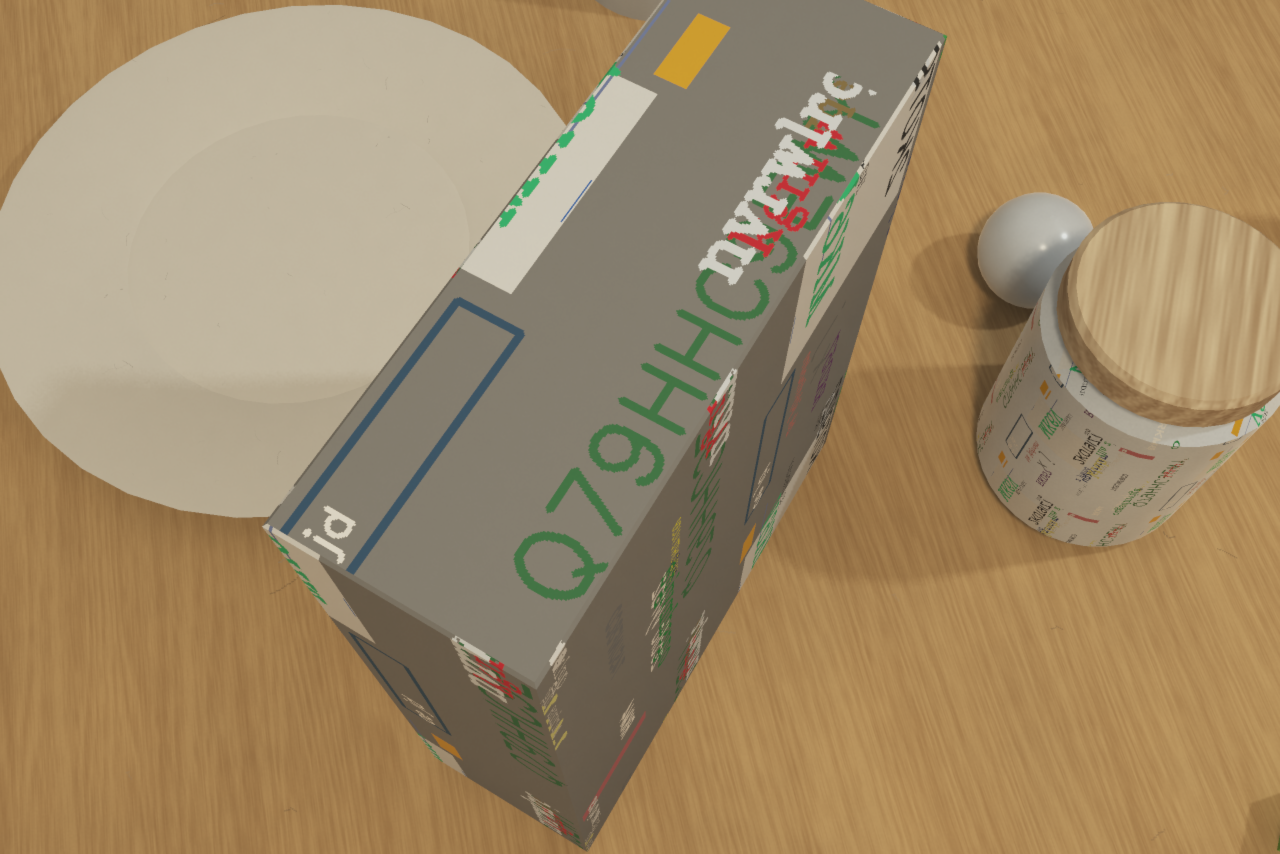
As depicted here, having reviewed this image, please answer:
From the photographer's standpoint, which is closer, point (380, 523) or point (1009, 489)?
point (380, 523)

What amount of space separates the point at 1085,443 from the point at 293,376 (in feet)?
0.916

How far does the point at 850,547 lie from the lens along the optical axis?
457mm

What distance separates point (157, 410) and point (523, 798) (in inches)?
7.94

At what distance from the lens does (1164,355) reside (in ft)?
1.196

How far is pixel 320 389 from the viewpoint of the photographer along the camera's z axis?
0.480 meters

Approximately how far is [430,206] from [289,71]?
8.8 cm

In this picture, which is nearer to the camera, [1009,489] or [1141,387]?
[1141,387]

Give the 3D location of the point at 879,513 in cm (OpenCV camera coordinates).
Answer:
(8.5, 3.1, 46.2)

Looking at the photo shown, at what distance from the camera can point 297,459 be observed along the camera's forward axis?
460 millimetres

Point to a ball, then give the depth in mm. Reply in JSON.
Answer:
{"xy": [1029, 244], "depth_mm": 464}

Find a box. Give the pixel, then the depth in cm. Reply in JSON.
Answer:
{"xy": [617, 396], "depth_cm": 24.4}

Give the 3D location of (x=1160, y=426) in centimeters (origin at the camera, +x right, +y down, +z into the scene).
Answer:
(15.0, 0.0, 37.3)

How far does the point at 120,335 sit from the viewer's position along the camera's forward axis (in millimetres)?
487

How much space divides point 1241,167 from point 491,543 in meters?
0.418

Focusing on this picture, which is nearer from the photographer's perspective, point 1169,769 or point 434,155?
point 1169,769

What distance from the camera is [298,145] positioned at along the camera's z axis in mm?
527

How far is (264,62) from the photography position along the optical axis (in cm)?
53.7

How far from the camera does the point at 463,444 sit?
0.240 metres
